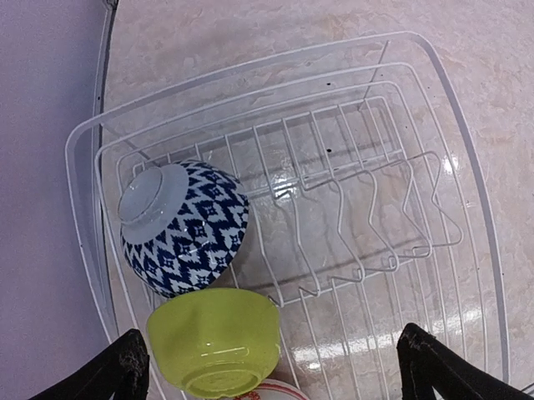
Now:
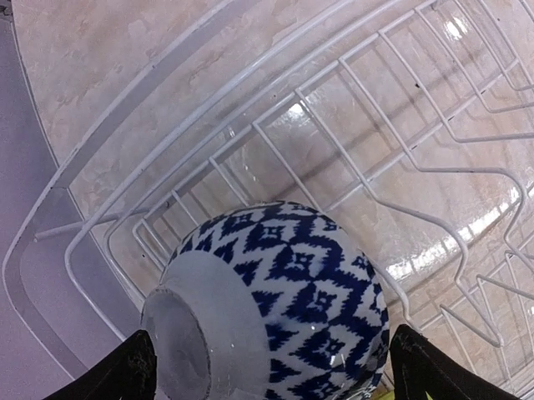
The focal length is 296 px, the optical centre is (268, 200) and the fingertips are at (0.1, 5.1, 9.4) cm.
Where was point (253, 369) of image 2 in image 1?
[173, 204]
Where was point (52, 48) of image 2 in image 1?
[134, 46]
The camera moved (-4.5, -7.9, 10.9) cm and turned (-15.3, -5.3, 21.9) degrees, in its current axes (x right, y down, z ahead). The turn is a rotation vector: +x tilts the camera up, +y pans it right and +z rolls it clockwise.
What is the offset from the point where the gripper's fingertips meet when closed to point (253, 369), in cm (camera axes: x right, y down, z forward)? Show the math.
In image 1: (173, 204)
Lens distortion: too large to triangulate
Estimated depth ≈ 8.0 cm
Right of the camera ≈ -0.5 cm
Down from the camera ≈ 5.1 cm
From the fingertips = (right, down, depth) - fingertips = (-0.5, 5.1, 8.0) - (0.1, 5.1, 9.4) = (-0.6, 0.0, -1.4) cm
Between the fingers? yes
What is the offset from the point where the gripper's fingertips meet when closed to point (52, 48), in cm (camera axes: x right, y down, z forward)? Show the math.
In image 1: (134, 46)
Lens distortion: too large to triangulate
Estimated depth ≈ 17.9 cm
Right of the camera ≈ -18.2 cm
Down from the camera ≈ -12.8 cm
From the fingertips = (right, down, depth) - fingertips = (-18.2, -12.8, 17.9) - (0.1, 5.1, 9.4) = (-18.3, -17.9, 8.5) cm
Between the fingers? no
